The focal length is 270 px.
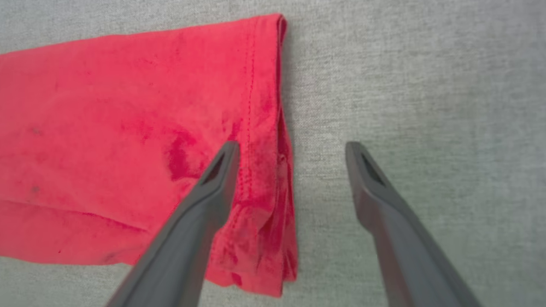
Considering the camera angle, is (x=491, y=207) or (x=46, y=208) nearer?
(x=491, y=207)

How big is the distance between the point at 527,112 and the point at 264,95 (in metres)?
0.11

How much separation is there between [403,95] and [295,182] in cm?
6.5

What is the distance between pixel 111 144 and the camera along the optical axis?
159 mm

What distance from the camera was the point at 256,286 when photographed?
0.447ft

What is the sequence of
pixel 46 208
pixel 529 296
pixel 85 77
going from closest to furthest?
pixel 529 296 → pixel 85 77 → pixel 46 208

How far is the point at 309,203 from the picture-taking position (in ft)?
0.43

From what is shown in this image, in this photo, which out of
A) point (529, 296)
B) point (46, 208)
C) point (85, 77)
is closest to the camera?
point (529, 296)

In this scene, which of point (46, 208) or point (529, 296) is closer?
point (529, 296)

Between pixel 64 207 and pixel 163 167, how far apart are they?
83 millimetres

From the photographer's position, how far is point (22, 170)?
7.17 inches

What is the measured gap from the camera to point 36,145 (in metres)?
0.18

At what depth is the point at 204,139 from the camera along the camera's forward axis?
141mm

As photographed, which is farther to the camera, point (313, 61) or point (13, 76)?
point (13, 76)

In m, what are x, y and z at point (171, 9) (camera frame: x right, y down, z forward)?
(-0.059, -0.083, 0.150)

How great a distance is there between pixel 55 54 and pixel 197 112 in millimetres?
118

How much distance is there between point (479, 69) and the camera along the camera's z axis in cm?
10.7

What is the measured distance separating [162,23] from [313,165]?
118mm

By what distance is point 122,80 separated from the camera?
0.515 ft

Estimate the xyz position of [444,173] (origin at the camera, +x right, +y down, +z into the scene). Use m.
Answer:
(0.075, 0.009, 0.113)

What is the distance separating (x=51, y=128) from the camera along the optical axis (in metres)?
0.17

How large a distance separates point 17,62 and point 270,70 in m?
0.19

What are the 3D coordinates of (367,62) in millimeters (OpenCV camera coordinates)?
(44, -43, 120)
